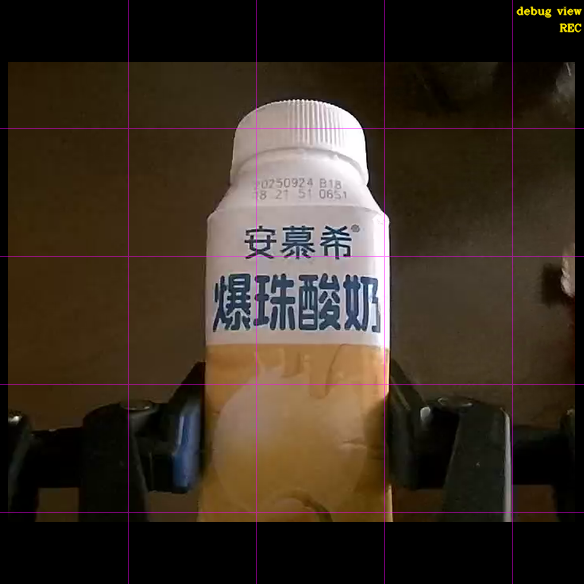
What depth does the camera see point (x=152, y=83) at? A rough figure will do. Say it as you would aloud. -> forty centimetres
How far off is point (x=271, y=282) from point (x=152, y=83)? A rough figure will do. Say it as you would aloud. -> thirty-three centimetres
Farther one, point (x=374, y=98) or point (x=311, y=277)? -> point (x=374, y=98)
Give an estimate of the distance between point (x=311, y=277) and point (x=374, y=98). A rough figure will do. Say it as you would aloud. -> twenty-nine centimetres
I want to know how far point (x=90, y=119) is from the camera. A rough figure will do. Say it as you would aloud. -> forty centimetres
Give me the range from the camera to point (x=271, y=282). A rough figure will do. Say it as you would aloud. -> thirteen centimetres
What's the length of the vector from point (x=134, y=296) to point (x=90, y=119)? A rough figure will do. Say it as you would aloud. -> fourteen centimetres
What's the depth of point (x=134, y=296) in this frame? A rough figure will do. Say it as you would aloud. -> thirty-seven centimetres
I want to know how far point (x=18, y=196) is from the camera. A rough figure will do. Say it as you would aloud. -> thirty-nine centimetres
